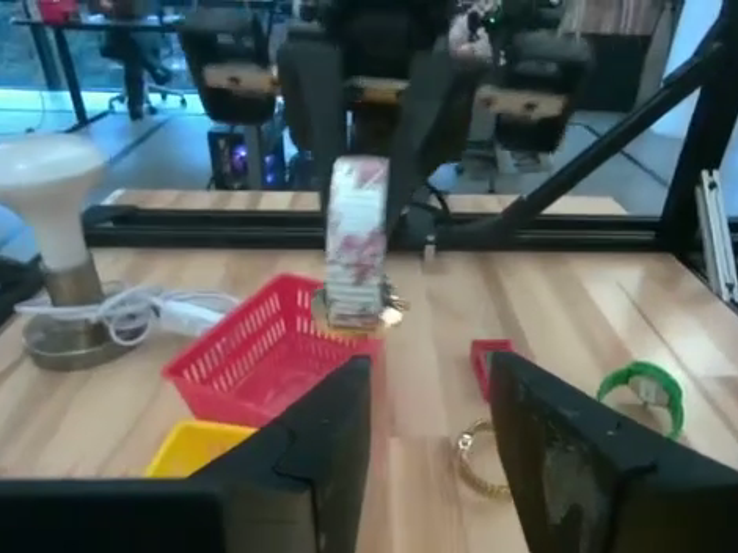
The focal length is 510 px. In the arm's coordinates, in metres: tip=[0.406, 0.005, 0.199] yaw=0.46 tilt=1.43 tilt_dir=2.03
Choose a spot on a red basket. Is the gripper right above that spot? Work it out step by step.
Red basket: at (261, 340)
Going straight down, the gripper lands: below the picture
Error right in the picture ~ -0.118 m
Error up in the picture ~ 0.271 m
Picture right, in the arm's axes = (cos(yaw), sin(yaw)) = (cos(0.46), sin(0.46)) = (0.896, 0.444)
Picture up, in the arm's axes = (-sin(yaw), cos(yaw)) = (-0.444, 0.896)
Move = error right * picture right + error up * picture up = -0.118 * (0.896, 0.444) + 0.271 * (-0.444, 0.896) = (-0.226, 0.190) m
New position = tip + move = (0.406, 0.005) + (-0.226, 0.190) = (0.180, 0.195) m
Distance to move = sqrt((-0.226)**2 + 0.190**2) = 0.295 m
Lined up (within 0.02 m)? 0.295 >= 0.02, so no
